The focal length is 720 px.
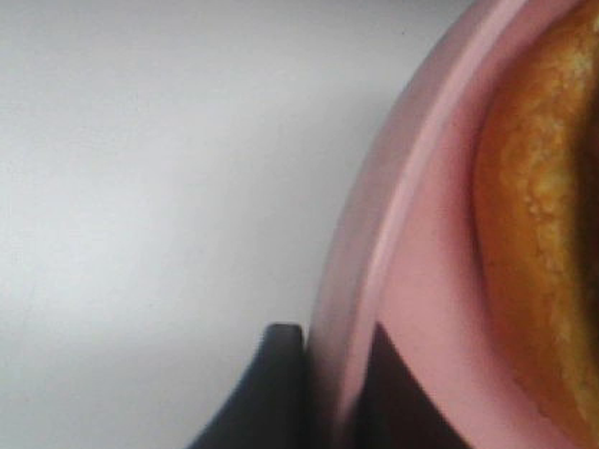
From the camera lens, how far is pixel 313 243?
0.25 metres

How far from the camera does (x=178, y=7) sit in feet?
0.75

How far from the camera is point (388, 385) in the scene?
0.313 feet

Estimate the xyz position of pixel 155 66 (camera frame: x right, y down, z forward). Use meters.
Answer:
(-0.045, -0.050, 0.226)

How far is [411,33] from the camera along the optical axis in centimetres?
27.2

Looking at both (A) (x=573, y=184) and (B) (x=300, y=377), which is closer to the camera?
(B) (x=300, y=377)

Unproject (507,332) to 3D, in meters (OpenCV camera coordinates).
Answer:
(0.039, 0.020, 0.136)

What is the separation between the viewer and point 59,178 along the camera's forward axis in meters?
0.21

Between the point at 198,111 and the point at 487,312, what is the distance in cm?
12.7

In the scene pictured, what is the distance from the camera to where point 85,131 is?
0.709 ft

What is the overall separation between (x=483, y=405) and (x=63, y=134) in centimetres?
14.1

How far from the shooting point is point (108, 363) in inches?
8.63

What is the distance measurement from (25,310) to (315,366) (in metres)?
0.13

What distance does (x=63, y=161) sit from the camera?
0.700 ft

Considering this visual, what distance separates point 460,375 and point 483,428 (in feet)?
0.04

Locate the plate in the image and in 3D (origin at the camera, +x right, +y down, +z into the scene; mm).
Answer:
(437, 304), at (26, 15, 136)

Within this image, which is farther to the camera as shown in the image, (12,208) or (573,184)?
(12,208)

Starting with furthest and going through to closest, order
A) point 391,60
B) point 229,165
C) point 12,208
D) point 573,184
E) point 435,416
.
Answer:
point 391,60 > point 229,165 > point 12,208 > point 573,184 > point 435,416
